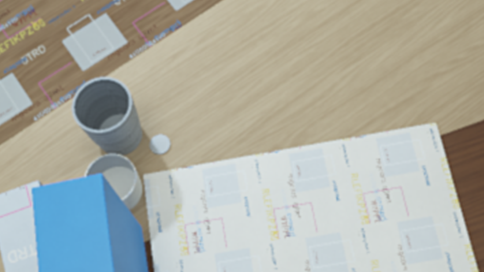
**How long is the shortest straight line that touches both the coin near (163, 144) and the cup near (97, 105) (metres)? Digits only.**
0.01

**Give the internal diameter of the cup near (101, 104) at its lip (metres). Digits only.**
0.05

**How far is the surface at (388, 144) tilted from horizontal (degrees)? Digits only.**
0

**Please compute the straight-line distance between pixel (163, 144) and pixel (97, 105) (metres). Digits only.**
0.08

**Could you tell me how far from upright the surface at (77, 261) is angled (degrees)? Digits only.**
90

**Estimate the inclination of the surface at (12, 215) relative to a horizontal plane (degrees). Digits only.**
0

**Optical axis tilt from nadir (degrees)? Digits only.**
23

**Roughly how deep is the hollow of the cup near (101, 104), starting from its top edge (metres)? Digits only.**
0.07

